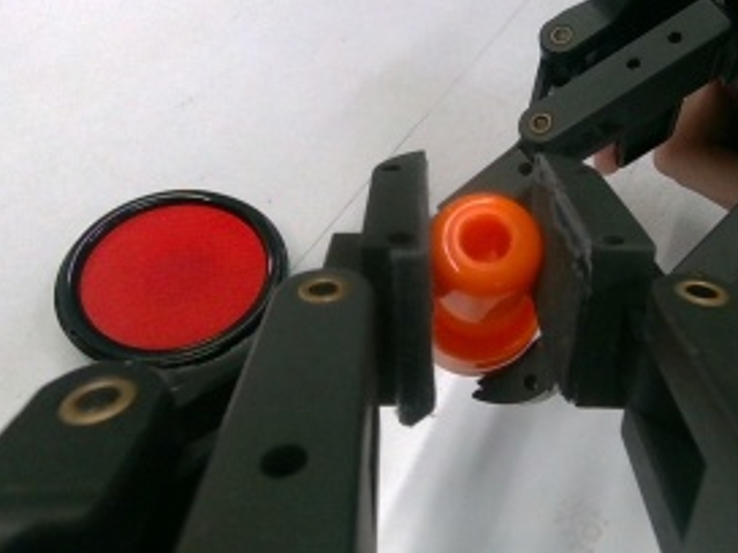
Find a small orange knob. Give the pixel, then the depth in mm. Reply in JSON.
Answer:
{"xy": [484, 285], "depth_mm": 91}

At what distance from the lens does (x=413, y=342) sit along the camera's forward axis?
78 millimetres

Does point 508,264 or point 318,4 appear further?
point 318,4

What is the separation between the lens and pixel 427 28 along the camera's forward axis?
298mm

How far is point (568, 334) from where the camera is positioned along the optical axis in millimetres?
78

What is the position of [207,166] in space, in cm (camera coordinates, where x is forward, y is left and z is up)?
(23.5, 6.1, 4.3)

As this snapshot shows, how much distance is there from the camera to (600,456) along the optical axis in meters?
0.17

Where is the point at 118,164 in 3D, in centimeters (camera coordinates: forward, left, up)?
(23.4, 9.4, 4.3)

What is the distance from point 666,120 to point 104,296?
16.8 cm

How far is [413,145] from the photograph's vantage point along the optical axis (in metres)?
0.25

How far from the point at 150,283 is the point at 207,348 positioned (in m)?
0.03

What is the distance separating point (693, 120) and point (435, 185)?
0.10m

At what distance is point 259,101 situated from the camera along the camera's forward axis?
25.9 centimetres

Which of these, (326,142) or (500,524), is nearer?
(500,524)

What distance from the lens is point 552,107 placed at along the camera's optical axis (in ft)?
0.43

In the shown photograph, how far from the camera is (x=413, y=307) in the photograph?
3.03 inches

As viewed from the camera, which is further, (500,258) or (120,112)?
(120,112)

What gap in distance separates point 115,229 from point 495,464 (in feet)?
0.46
